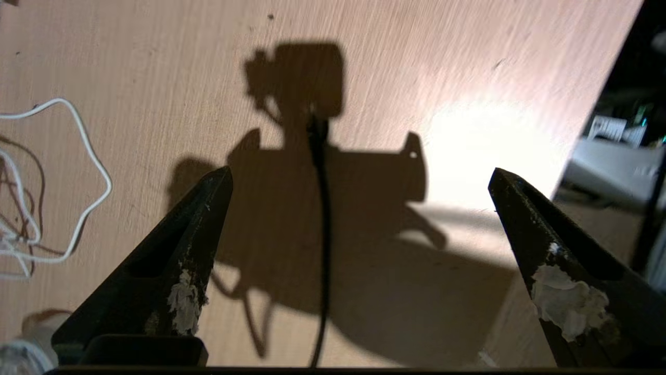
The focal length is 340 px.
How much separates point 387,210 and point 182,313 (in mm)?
188

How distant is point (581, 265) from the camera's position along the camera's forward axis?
0.257ft

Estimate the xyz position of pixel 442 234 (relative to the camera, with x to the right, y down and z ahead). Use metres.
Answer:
(0.080, 0.031, 0.246)

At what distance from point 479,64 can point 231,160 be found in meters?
0.190

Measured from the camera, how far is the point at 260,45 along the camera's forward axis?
0.794ft

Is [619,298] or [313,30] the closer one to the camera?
[619,298]

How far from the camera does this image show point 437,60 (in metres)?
0.223

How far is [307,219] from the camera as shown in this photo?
0.263m

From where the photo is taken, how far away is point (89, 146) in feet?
0.934

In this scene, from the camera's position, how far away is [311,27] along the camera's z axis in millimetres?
234

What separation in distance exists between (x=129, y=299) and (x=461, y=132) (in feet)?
0.703

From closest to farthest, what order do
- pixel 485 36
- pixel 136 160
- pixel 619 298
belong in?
1. pixel 619 298
2. pixel 485 36
3. pixel 136 160

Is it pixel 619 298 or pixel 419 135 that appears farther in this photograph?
pixel 419 135

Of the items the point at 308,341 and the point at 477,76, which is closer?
the point at 477,76

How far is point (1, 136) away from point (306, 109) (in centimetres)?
28.5

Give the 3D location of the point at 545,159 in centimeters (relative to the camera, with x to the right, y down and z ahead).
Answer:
(14.1, -2.2, 22.3)

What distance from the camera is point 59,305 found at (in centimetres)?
33.4

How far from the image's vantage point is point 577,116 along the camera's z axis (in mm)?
214

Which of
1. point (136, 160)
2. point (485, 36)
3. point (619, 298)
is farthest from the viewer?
point (136, 160)

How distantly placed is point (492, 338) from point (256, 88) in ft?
0.858

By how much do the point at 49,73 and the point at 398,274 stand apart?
12.95 inches

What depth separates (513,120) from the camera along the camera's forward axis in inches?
8.69

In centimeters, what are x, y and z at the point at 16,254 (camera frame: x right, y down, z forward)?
(-31.3, 6.2, 33.1)
